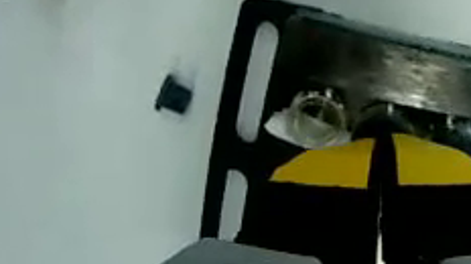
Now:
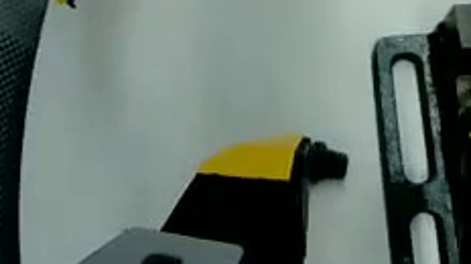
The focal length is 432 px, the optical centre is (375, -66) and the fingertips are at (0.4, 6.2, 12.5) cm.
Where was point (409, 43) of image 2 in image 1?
[279, 11]
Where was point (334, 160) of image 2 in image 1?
[180, 94]
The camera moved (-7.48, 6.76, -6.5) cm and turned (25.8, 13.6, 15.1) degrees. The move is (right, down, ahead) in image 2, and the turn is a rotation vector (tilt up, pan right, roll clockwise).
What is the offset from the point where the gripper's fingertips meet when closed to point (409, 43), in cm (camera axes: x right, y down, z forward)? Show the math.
Same point in image 1: (279, 11)
Lens distortion: small
Without the rotation = (279, 11) rotated by (-25.8, -13.6, -15.1) degrees = (187, 316)
Disparity in y = 316 − 43 = 273 px
Pixels from centre = 316 − (-66) = 382 px
Depth = (focal length × move down − pixels from centre × move ahead) / disparity = (432 × 6.76 − 382 × (-6.5)) / 273 = (2920.32 − (-2483)) / 273 = 5403.32 / 273 = 19.8 cm
Right of the camera = (x − centre x) × depth / focal length = (409 − 375) × 19.8 / 432 = 1.6 cm
Down from the camera = (y − centre y) × depth / focal length = (43 − (-66)) × 19.8 / 432 = 5.0 cm
From the fingertips = (right, down, depth) − fingertips = (1.6, 5.0, 19.8) − (0.4, 6.2, 12.5) = (1.2, -1.2, 7.3) cm
Would the fingertips close on that exact spot? no
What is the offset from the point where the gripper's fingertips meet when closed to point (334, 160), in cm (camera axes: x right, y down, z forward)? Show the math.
Same point in image 1: (180, 94)
Lens distortion: too large to triangulate
Estimated depth ≈ 15.7 cm
Right of the camera ≈ -1.7 cm
Down from the camera ≈ 9.1 cm
From the fingertips = (right, down, depth) − fingertips = (-1.7, 9.1, 15.7) − (0.4, 6.2, 12.5) = (-2.1, 2.9, 3.2) cm
Would the fingertips close on that exact spot? no
